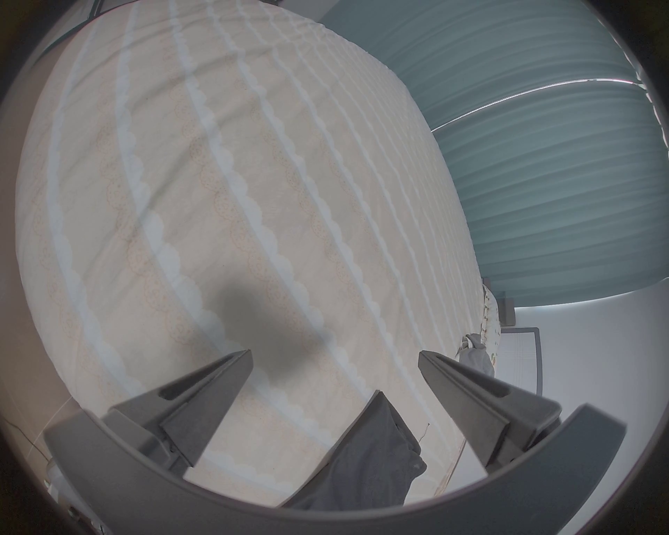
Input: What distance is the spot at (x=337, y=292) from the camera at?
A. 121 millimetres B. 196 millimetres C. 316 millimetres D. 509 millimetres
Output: B
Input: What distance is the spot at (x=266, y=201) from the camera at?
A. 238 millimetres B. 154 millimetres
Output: B
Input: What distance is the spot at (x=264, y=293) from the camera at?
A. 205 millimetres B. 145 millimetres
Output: B
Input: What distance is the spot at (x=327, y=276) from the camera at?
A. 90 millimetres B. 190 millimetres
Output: B
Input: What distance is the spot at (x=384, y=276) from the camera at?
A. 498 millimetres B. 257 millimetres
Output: B
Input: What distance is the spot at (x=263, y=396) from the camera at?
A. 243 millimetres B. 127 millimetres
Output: B
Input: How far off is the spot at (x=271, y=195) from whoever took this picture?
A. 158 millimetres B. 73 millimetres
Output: A
